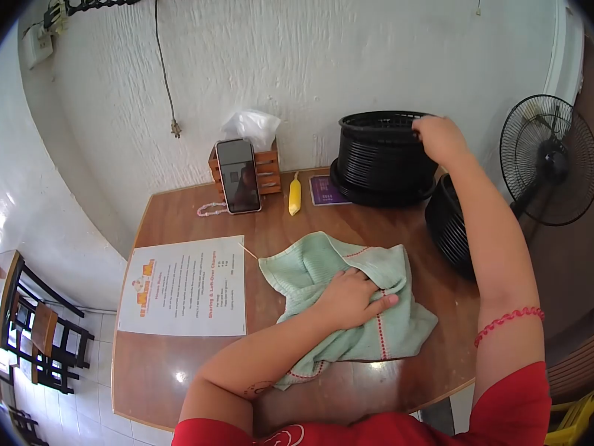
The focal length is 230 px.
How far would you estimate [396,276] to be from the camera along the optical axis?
31.2 centimetres

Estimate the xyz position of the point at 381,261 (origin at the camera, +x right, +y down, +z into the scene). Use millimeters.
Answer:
(131, 60, 332)

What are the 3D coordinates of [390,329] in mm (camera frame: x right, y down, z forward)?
(135, 154, 286)

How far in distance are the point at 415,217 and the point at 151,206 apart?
0.69 meters

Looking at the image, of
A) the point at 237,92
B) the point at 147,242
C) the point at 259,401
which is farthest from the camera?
the point at 147,242

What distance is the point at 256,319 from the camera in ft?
1.17

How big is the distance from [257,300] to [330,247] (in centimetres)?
16.9

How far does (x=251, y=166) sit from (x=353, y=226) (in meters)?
0.25

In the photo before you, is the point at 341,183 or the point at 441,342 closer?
the point at 441,342

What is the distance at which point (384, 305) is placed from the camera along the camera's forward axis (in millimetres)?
297

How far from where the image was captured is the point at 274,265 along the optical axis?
0.41 m

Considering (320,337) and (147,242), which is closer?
(320,337)

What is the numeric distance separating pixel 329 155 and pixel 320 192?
0.12 m

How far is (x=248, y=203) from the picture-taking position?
0.49m

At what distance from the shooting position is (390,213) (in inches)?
19.52

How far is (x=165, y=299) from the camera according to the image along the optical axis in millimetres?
377

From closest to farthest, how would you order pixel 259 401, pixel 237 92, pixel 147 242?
pixel 259 401 → pixel 237 92 → pixel 147 242

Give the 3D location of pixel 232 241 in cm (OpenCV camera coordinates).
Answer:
(-13.5, 3.8, 46.1)

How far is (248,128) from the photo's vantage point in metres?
0.41

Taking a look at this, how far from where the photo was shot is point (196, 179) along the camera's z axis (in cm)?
57.9

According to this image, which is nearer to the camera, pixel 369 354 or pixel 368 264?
pixel 369 354

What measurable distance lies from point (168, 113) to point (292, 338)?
1.643 feet

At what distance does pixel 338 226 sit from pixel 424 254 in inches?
7.52
